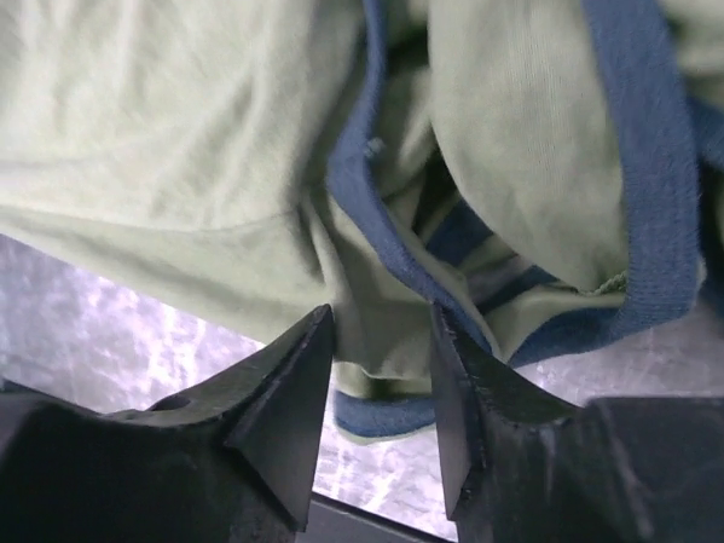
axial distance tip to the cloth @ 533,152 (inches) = 0.6
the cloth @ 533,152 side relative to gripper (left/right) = right
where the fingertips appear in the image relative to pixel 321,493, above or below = above
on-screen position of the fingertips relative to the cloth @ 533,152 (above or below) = below
